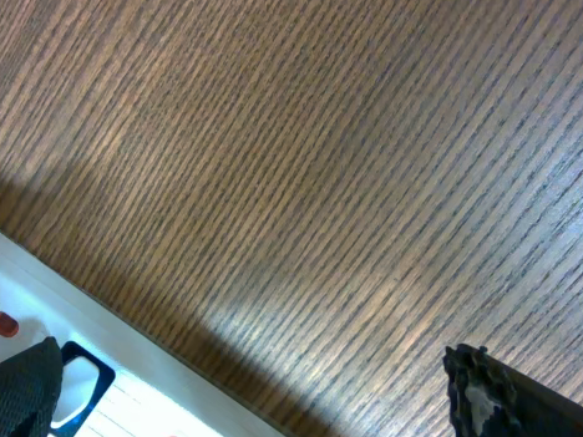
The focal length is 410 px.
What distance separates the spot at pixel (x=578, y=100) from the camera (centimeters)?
10.7 centimeters
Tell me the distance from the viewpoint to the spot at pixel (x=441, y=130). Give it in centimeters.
10.9 centimeters
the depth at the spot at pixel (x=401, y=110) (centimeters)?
10.9 centimeters
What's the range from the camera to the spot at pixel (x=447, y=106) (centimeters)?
10.8 centimeters
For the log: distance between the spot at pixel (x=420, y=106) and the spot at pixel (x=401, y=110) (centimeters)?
0.5 centimeters
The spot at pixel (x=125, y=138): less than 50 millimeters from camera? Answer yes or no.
no
